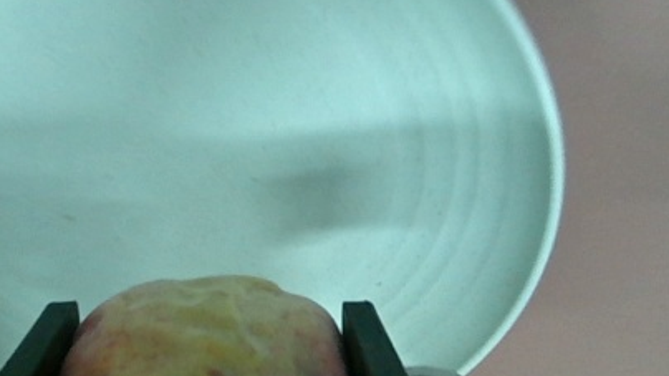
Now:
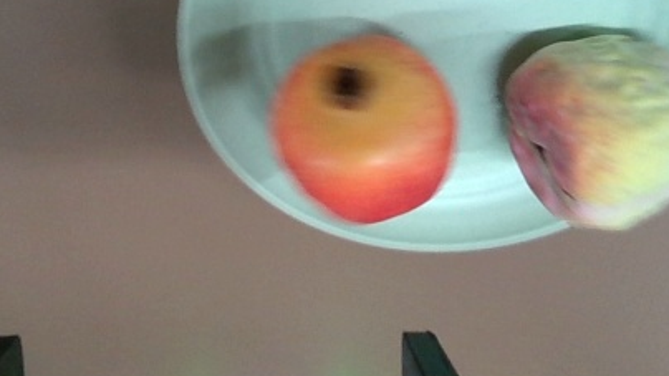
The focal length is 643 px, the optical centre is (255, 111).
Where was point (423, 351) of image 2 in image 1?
on the gripper
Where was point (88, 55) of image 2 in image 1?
out of view
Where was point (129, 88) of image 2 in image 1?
out of view
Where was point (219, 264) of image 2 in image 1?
out of view
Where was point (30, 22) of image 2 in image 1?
out of view
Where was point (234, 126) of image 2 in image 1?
out of view
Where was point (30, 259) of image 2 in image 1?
out of view
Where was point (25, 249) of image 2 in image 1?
out of view
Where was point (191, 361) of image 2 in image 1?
out of view
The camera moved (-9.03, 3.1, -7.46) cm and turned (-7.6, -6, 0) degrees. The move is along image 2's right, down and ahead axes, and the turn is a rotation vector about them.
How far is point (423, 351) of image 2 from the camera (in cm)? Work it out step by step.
Match in image 1: it moves with the camera, so can't triangulate
Depth ≈ 13.5 cm
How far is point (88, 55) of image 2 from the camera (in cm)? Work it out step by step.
Match in image 1: out of view, so can't triangulate
Depth ≈ 31.3 cm
